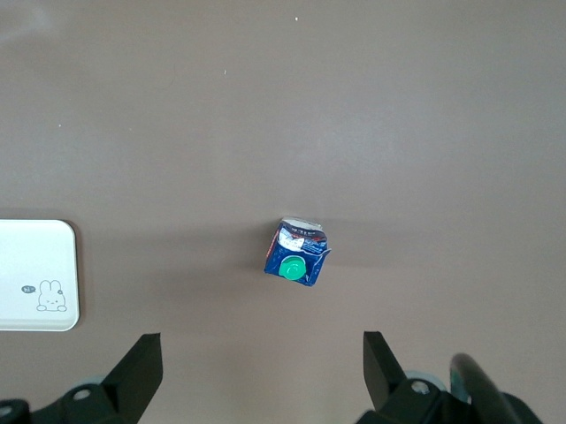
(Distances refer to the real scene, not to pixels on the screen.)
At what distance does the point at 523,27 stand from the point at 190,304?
0.782 metres

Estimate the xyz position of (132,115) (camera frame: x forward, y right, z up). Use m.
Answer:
(0.631, -0.284, 0.182)

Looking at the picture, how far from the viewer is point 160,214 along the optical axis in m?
0.648

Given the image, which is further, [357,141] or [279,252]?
[357,141]

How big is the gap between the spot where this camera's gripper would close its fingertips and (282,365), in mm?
561

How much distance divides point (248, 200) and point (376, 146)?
0.837ft

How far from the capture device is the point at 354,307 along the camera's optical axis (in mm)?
653

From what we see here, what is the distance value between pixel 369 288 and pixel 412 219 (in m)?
0.153

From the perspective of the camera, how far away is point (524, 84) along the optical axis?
1.963 ft

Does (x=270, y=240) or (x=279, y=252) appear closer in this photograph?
(x=279, y=252)

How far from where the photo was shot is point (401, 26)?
1.956 ft

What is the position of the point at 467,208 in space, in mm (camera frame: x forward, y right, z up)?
(625, 335, 10)

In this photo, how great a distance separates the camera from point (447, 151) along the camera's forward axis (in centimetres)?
61.6

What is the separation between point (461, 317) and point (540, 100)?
0.419 meters

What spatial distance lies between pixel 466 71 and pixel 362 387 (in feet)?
2.043

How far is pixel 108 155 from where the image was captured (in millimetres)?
640

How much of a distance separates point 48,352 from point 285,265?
22.81 inches

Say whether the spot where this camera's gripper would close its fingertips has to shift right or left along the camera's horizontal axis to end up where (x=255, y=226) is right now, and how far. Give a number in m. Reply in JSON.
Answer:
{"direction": "left", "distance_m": 0.046}

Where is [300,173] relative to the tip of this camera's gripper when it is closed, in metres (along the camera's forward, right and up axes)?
(0.467, 0.038, 0.133)

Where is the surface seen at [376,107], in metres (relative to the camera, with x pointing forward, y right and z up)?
(0.613, 0.163, 0.191)

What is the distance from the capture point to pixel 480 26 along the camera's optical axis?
0.591 meters

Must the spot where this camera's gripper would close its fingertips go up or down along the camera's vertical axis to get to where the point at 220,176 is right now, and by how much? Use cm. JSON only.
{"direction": "up", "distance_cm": 12.9}

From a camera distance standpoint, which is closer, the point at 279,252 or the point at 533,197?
the point at 279,252

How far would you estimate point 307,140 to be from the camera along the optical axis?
62.4 cm

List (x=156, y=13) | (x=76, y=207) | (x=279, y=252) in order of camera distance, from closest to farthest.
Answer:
(x=279, y=252), (x=156, y=13), (x=76, y=207)

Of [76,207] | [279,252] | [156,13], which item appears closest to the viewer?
[279,252]

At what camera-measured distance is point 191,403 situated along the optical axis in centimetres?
68.7
